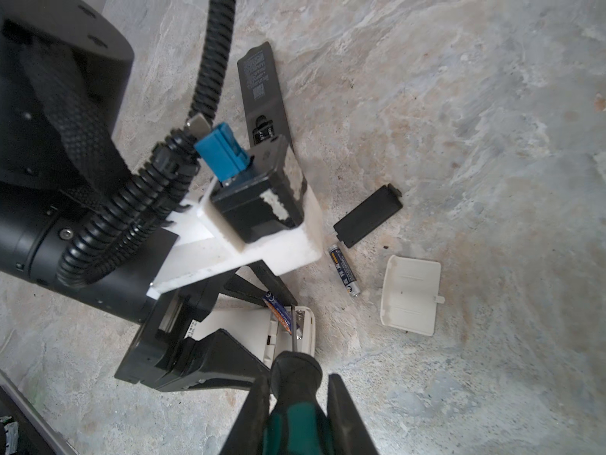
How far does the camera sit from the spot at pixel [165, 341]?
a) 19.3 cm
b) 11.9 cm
b) 11.9 cm
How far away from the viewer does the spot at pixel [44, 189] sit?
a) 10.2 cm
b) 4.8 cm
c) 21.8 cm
a) 10.2 cm
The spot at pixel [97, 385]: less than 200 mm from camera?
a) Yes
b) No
b) No
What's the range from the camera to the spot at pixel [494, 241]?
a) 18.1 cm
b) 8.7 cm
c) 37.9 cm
a) 18.1 cm
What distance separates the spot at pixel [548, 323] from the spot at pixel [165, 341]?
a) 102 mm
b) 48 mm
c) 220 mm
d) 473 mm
c) 220 mm
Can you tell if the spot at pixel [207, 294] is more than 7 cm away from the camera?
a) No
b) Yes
b) Yes
